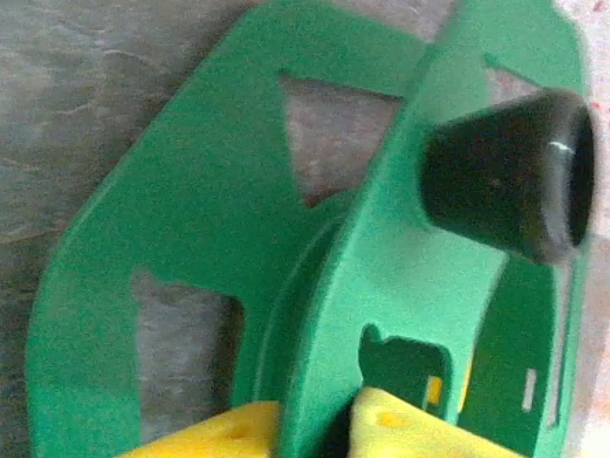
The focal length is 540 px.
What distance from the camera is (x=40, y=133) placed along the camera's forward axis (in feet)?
0.40

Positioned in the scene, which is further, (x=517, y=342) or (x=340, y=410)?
(x=517, y=342)

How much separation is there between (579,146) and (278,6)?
0.11 metres

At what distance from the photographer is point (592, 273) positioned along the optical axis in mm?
583

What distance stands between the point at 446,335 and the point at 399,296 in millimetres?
28

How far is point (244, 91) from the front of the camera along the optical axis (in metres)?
0.16

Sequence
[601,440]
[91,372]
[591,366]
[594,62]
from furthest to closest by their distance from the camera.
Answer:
[601,440] > [591,366] > [594,62] > [91,372]

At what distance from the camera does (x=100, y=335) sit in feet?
0.45

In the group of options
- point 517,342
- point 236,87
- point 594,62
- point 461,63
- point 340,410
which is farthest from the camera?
point 594,62

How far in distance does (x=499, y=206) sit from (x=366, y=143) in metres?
0.14

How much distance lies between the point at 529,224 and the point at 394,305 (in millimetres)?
27

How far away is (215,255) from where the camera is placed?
157 millimetres

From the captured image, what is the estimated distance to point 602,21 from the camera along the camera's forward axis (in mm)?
325

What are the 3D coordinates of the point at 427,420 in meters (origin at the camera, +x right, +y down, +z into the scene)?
(0.018, 0.028, 0.079)

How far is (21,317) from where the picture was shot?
0.13 metres

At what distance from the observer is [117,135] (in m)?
0.14

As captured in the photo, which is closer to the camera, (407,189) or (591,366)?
(407,189)

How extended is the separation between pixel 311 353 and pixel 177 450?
0.02m

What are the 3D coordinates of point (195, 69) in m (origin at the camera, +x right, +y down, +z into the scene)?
(-0.031, -0.045, 0.151)

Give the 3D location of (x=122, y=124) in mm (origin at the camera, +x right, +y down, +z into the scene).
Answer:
(-47, -27, 138)

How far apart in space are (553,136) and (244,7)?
0.369ft

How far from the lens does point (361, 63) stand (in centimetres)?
20.3
